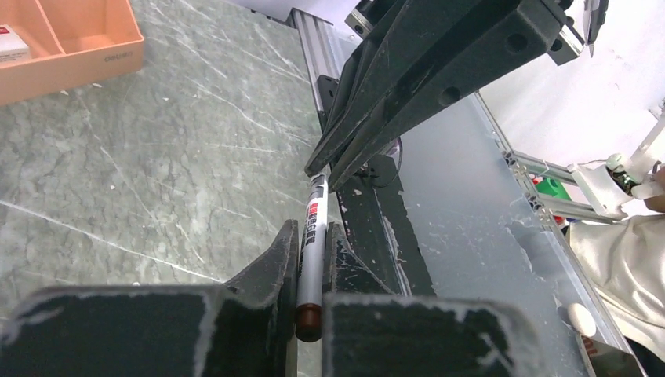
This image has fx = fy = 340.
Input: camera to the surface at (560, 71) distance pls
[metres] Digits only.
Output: 1.32
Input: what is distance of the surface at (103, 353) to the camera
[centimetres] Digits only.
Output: 3
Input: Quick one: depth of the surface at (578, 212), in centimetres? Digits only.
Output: 81
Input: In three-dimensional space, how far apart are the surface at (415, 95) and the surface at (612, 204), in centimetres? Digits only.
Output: 97
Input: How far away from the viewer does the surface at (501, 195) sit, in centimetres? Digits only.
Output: 68
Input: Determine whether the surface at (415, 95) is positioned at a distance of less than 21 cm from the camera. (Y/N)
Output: Y
